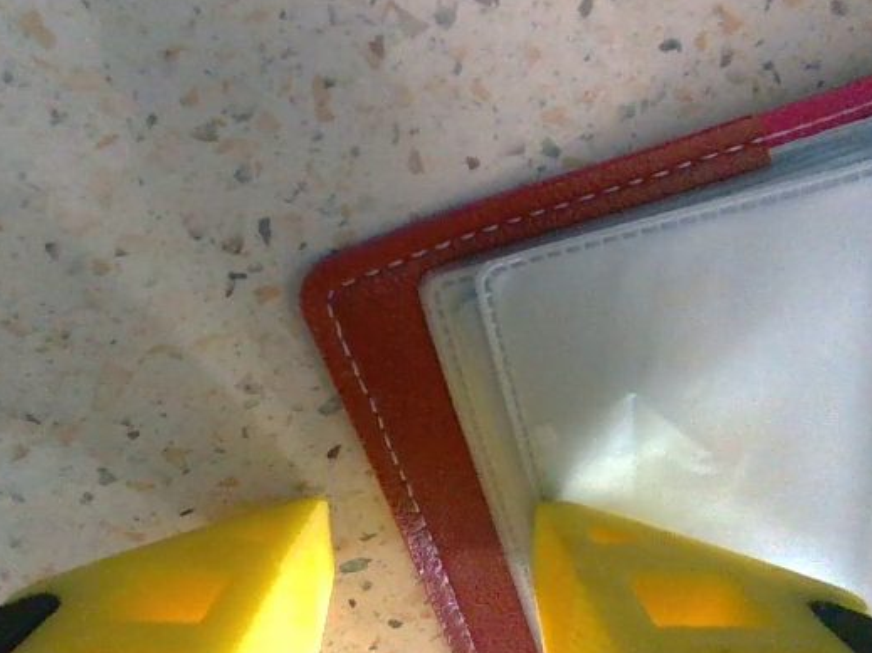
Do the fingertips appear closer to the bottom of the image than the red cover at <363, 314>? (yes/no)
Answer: Yes
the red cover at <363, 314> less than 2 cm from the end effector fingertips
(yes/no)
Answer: No
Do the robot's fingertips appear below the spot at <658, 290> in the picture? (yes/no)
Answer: Yes
